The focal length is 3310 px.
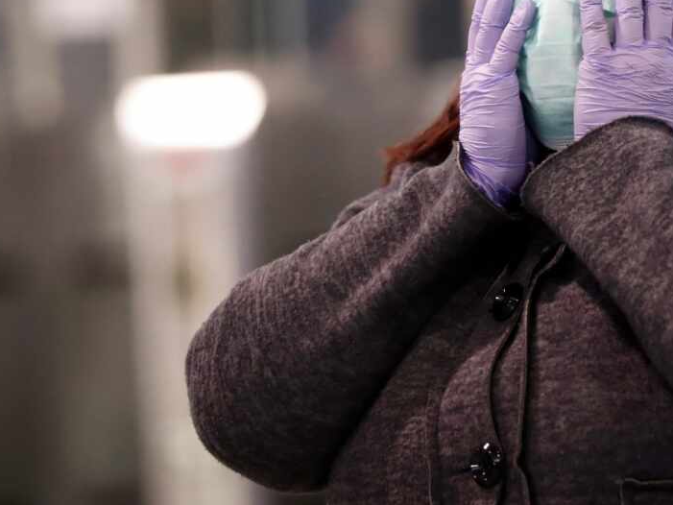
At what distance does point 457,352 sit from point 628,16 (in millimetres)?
348

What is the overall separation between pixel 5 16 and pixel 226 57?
1.73m

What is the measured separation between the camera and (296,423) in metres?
3.02

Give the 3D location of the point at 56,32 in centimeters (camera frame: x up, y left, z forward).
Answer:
(84, 107, 1264)

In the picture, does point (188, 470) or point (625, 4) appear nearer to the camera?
point (625, 4)

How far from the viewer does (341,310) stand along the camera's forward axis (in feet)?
9.78

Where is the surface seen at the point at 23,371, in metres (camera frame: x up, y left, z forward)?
(-0.40, 1.06, 11.20)

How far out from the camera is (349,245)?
9.98 feet

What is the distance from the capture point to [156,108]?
9.79 meters

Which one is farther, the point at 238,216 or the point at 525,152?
the point at 238,216

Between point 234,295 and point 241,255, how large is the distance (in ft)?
21.7

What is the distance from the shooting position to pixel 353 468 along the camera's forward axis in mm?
3037

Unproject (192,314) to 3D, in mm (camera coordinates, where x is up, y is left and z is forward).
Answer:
(-182, 424, 9751)

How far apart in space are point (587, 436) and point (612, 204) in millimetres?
201

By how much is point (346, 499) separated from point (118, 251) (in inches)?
319

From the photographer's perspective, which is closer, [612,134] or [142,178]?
[612,134]

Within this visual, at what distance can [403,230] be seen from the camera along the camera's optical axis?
3.00 metres

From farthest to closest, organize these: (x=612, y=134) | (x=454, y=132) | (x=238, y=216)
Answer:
1. (x=238, y=216)
2. (x=454, y=132)
3. (x=612, y=134)

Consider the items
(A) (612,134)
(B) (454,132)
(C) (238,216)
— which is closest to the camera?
(A) (612,134)

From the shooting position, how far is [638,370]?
276 cm

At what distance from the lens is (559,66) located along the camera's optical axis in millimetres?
2920

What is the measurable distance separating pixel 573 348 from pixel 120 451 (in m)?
8.39

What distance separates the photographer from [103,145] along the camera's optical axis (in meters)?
11.1
